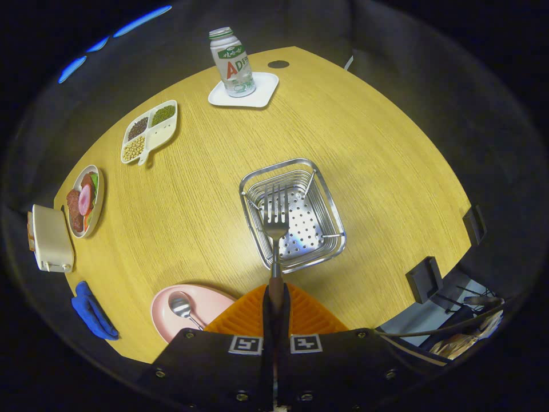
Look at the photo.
Which is closer: the pink plate at x=163, y=312, the white coaster at x=266, y=91? the pink plate
distance camera the surface at x=233, y=79 around 27.0 cm
Need depth of the surface at x=209, y=239 from the camera. around 25.2 cm
How far does the camera sit from the surface at x=258, y=272? around 23.6 cm
Estimate the distance from the camera to the surface at x=297, y=142. around 28.4 cm
Along the viewing direction, how far away is the surface at x=333, y=285? around 22.1 cm
How far back from the lens is the surface at x=408, y=183? around 25.0 cm
How far into the scene is the surface at x=187, y=143, counting from the camera? around 30.1 cm
